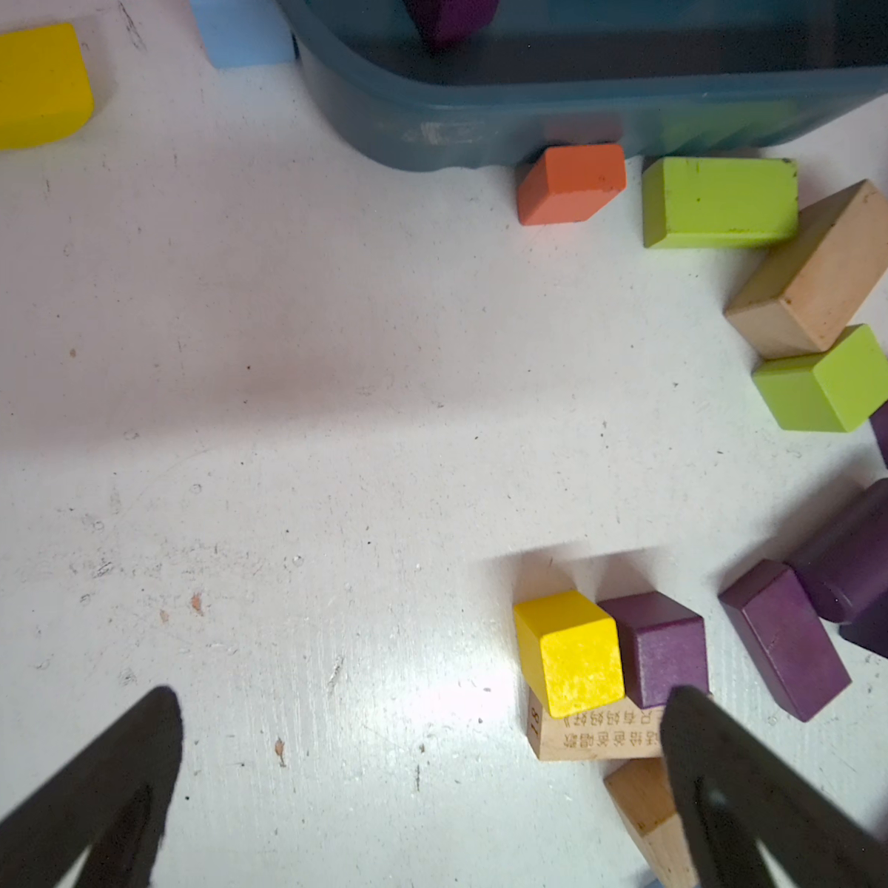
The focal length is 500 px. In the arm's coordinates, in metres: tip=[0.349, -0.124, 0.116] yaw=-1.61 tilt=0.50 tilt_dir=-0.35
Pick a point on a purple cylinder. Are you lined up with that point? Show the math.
Purple cylinder: at (874, 541)
Spot straight below the gripper: (378, 576)
Offset right in the picture ≈ 0.198 m
Offset up in the picture ≈ 0.012 m
Picture right, in the arm's axes = (cos(yaw), sin(yaw)) = (cos(-1.61), sin(-1.61)) = (-0.039, -0.999)
Picture up, in the arm's axes = (-sin(yaw), cos(yaw)) = (0.999, -0.039)
Move = offset right · picture right + offset up · picture up = 0.198 · (-0.039, -0.999) + 0.012 · (0.999, -0.039) = (0.004, -0.198) m
New position = tip + move = (0.349, -0.124) + (0.004, -0.198) = (0.353, -0.322) m
Distance to move = √(0.004² + (-0.198)²) = 0.198 m
Lined up (within 0.02 m)? 0.198 ≥ 0.02, so no
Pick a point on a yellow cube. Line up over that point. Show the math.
Yellow cube: at (568, 642)
Spot straight below the gripper: (378, 576)
Offset right in the picture ≈ 0.066 m
Offset up in the picture ≈ -0.017 m
Picture right, in the arm's axes = (cos(yaw), sin(yaw)) = (cos(-1.61), sin(-1.61)) = (-0.039, -0.999)
Picture up, in the arm's axes = (-sin(yaw), cos(yaw)) = (0.999, -0.039)
Move = offset right · picture right + offset up · picture up = 0.066 · (-0.039, -0.999) + (-0.017) · (0.999, -0.039) = (-0.020, -0.065) m
New position = tip + move = (0.349, -0.124) + (-0.020, -0.065) = (0.329, -0.189) m
Distance to move = √((-0.020)² + (-0.065)²) = 0.068 m
Already lined up (within 0.02 m)? 0.068 ≥ 0.02, so no
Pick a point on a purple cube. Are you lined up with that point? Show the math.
Purple cube: at (657, 627)
Spot straight below the gripper: (378, 576)
Offset right in the picture ≈ 0.101 m
Offset up in the picture ≈ -0.014 m
Picture right, in the arm's axes = (cos(yaw), sin(yaw)) = (cos(-1.61), sin(-1.61)) = (-0.039, -0.999)
Picture up, in the arm's axes = (-sin(yaw), cos(yaw)) = (0.999, -0.039)
Move = offset right · picture right + offset up · picture up = 0.101 · (-0.039, -0.999) + (-0.014) · (0.999, -0.039) = (-0.018, -0.100) m
New position = tip + move = (0.349, -0.124) + (-0.018, -0.100) = (0.331, -0.224) m
Distance to move = √((-0.018)² + (-0.100)²) = 0.102 m
Lined up (within 0.02 m)? 0.102 ≥ 0.02, so no
